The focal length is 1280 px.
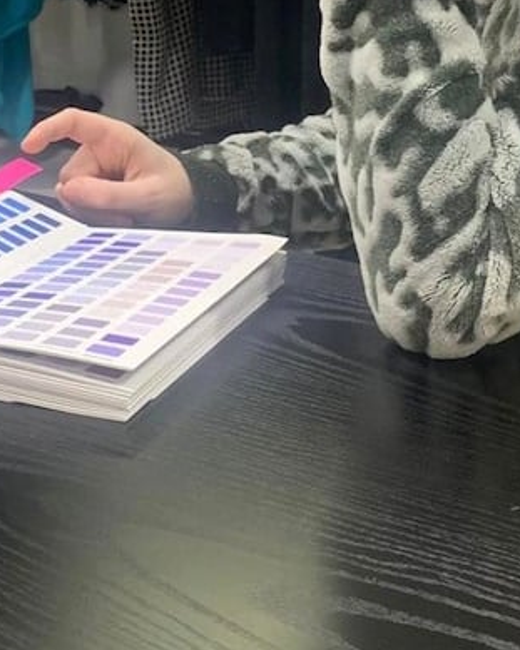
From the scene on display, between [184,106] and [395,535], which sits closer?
[395,535]

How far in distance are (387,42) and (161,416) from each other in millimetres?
199

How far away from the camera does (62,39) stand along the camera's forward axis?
227 centimetres

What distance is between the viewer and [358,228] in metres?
0.62

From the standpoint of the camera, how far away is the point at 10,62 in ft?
6.84

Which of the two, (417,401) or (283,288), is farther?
(283,288)

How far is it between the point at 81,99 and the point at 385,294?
1772 mm

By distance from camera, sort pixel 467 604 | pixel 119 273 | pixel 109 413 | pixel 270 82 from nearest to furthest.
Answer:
pixel 467 604
pixel 109 413
pixel 119 273
pixel 270 82

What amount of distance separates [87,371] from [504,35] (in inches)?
11.9

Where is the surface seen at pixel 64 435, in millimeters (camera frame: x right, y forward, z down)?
(-83, 552, 46)

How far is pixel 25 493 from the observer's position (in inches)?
19.9

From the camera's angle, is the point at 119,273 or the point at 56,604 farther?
the point at 119,273

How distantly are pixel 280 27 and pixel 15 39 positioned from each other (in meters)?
0.53

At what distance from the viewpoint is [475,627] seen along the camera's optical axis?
42 centimetres

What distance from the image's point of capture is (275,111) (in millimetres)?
1778

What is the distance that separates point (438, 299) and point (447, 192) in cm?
5

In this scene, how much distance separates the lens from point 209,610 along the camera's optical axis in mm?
431

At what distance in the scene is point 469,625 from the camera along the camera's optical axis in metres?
0.42

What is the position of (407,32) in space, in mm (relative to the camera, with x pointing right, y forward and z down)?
(68, 580, -135)

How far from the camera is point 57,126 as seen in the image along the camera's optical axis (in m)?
0.82

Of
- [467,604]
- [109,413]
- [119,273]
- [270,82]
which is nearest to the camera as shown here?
[467,604]

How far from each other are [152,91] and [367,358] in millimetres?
1378

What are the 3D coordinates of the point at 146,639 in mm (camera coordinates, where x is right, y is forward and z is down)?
(-36, 417, 99)
